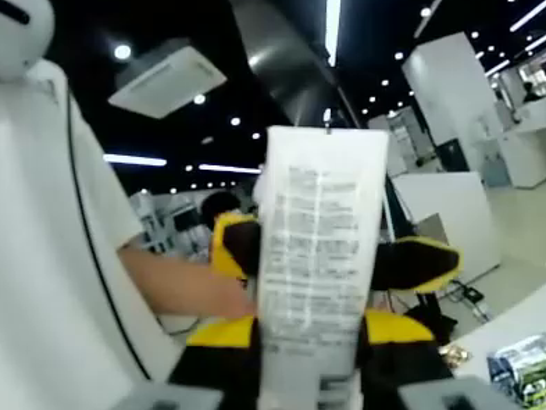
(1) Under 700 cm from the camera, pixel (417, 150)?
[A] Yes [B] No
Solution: [A]
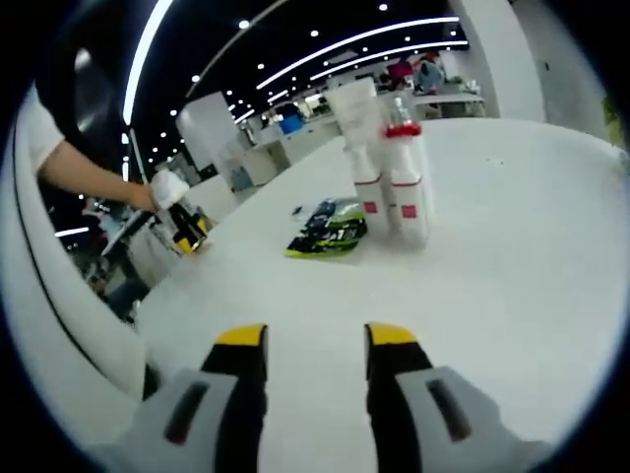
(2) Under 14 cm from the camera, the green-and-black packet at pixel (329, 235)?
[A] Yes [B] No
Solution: [B]
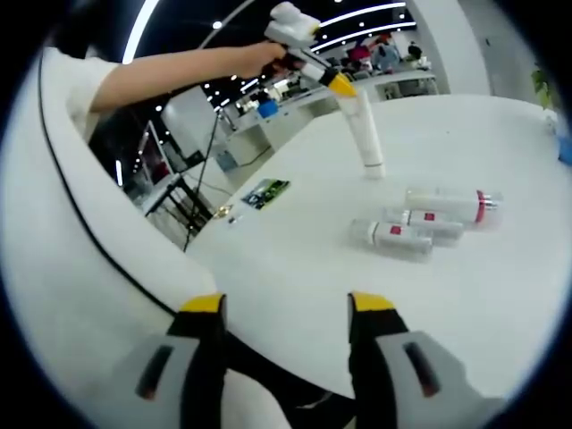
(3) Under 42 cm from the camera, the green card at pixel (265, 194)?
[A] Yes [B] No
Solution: [B]
